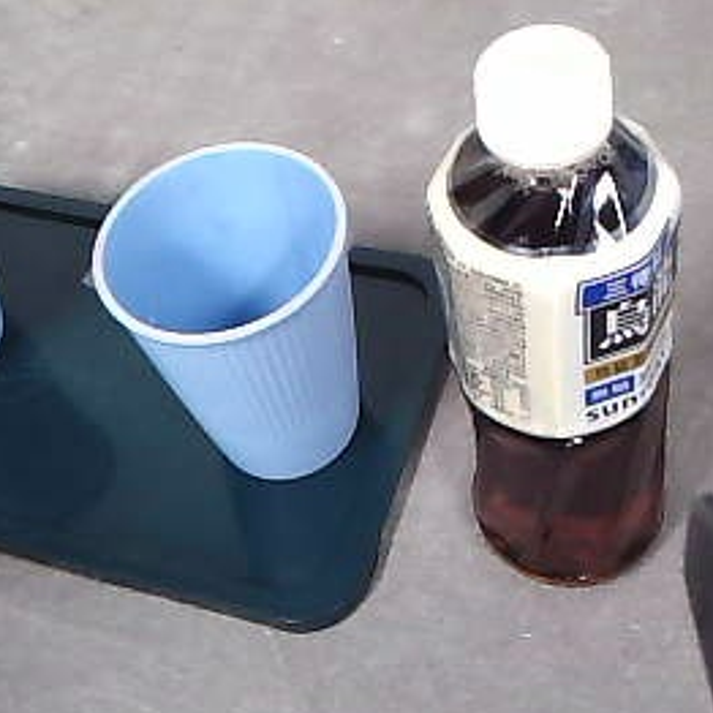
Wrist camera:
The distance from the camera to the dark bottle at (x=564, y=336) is 30.2 centimetres.
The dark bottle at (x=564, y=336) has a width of 5.8 centimetres.
